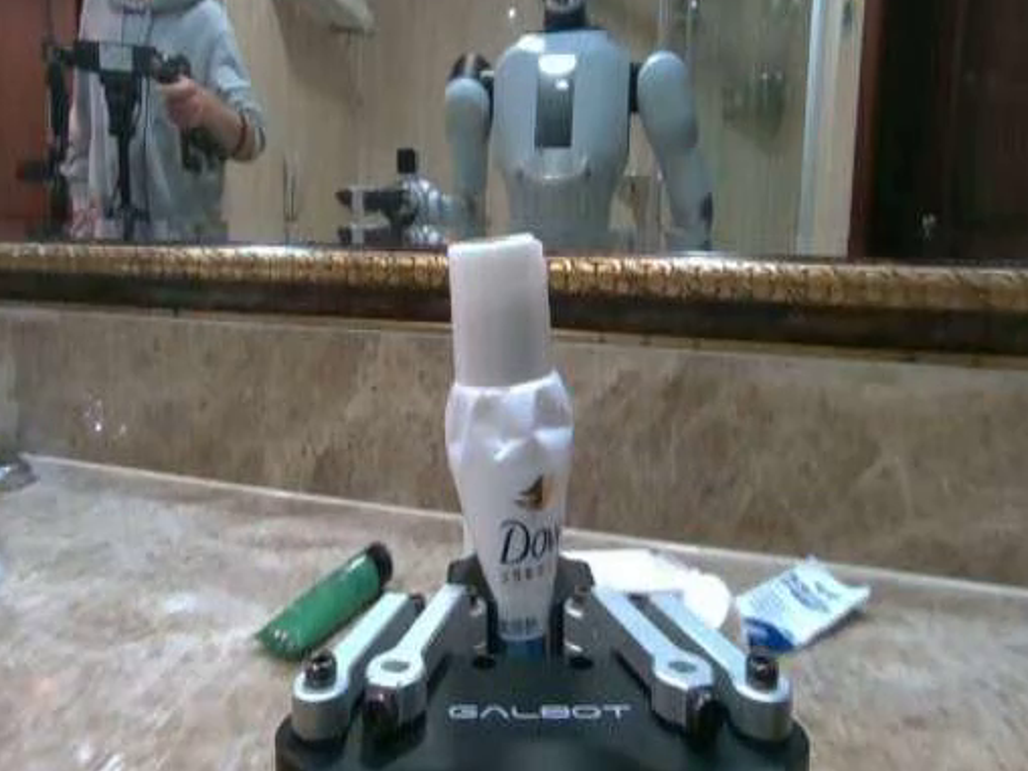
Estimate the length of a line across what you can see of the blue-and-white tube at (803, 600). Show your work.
Physical span ≈ 5.2 cm
Edge pixels: (786, 568), (823, 636)
Span in the image = √((823 - 786)² + (636 - 568)²) = 77 px
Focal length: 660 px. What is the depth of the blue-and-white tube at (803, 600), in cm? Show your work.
Depth = focal length · physical span / span in the image = 660 · 5.2 / 77 = 44.6 cm
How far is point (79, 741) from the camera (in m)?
0.346
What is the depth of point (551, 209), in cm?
124.4
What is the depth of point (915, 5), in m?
1.276
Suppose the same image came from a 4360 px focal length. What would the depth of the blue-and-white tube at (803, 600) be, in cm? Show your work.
Depth = focal length · physical span / span in the image = 4360 · 5.2 / 77 = 294.4 cm
